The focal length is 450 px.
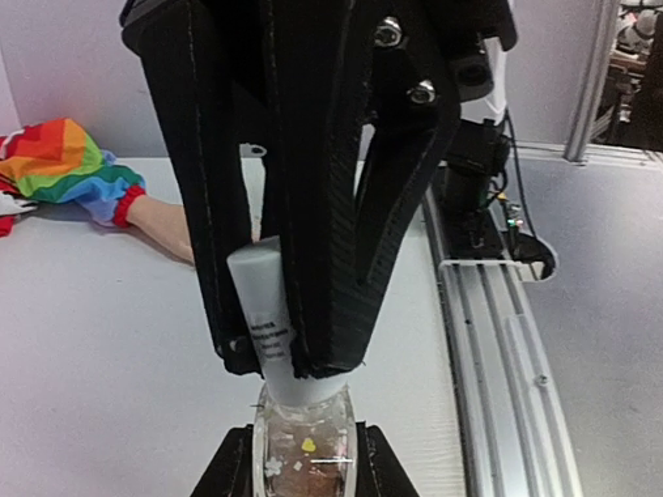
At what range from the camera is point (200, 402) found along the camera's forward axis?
1.232 ft

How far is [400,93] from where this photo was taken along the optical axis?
0.317 ft

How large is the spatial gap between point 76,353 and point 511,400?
429 millimetres

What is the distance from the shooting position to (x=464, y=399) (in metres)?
0.38

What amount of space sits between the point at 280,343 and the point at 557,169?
2.461 feet

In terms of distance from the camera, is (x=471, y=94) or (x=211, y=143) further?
(x=471, y=94)

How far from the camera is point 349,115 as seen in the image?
0.07m

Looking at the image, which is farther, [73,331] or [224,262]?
[73,331]

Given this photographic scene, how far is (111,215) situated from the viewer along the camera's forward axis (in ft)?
1.77

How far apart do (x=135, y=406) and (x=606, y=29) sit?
830 millimetres

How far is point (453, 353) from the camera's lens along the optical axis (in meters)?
0.42

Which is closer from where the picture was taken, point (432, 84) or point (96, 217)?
point (432, 84)

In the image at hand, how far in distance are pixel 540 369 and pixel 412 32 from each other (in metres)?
0.39

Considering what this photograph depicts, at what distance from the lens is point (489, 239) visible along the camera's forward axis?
1.726 ft

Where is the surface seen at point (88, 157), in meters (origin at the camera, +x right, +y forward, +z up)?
(-0.379, 0.612, 0.138)

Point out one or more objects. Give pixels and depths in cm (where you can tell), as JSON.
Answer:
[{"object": "cap", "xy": [267, 317], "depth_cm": 7.5}, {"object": "small clear bottle", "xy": [309, 487]}, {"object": "rainbow sleeve", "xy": [58, 162], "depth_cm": 58.2}]

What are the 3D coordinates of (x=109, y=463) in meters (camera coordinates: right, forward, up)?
(-0.186, 0.318, -0.187)

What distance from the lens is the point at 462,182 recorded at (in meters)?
0.54
